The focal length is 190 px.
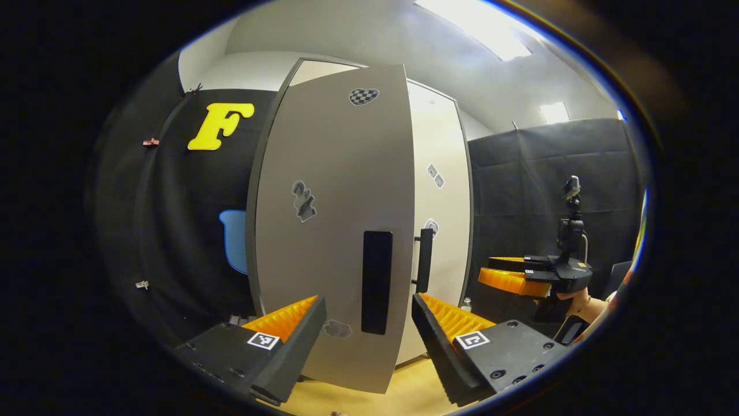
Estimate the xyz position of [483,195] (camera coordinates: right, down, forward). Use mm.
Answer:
(867, -139, 1207)

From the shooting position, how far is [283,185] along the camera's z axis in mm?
277

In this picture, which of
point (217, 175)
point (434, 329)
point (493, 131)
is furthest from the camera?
point (493, 131)

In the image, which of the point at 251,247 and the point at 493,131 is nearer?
the point at 251,247

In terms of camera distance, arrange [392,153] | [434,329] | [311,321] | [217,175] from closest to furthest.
[434,329] → [311,321] → [392,153] → [217,175]

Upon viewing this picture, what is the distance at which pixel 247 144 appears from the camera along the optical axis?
69.2cm

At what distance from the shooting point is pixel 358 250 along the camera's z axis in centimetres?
23.2

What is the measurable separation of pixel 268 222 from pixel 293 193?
3.00 inches

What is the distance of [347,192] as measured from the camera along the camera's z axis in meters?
0.24

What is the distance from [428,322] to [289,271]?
239 mm

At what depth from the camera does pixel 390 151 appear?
0.745 feet

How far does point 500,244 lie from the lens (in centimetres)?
105.1

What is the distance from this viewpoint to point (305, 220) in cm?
25.9

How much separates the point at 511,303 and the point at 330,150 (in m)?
1.39

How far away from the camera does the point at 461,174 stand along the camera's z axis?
0.47m

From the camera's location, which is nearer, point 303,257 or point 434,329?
point 434,329

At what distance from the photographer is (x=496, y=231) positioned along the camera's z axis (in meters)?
1.09

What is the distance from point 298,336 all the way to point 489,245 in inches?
55.20

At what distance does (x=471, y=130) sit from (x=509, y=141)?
907 millimetres

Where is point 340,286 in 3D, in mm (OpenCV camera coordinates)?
(-40, 119, 237)

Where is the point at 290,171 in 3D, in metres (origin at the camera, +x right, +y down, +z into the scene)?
(-0.129, -0.075, 0.276)

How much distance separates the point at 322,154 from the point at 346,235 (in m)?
0.14

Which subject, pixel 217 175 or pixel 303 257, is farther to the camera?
pixel 217 175
